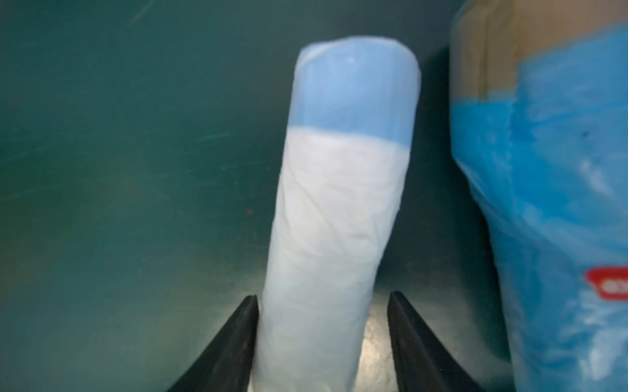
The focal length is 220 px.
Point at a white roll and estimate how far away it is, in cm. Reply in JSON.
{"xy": [356, 76], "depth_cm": 6.8}
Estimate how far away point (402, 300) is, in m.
0.086
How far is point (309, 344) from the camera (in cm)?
7.4
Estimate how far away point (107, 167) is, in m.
0.127
